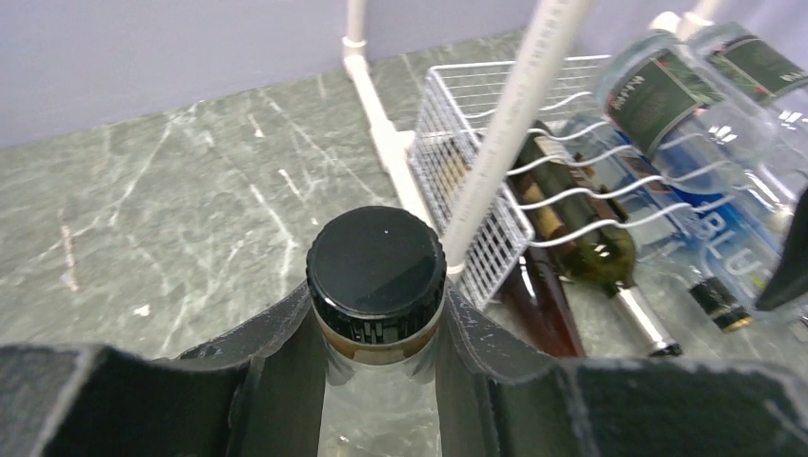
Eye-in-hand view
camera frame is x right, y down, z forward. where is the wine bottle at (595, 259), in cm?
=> (18.8, 2.8, 39.9)
